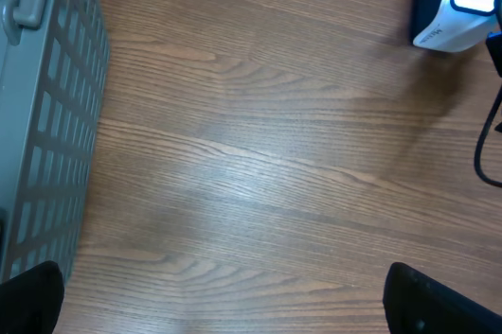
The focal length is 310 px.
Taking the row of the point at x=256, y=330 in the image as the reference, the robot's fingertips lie above it.
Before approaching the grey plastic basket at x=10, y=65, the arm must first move 12 centimetres left and 5 centimetres up.
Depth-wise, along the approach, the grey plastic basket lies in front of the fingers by 11 centimetres.
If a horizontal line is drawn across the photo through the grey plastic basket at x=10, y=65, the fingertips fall below it.
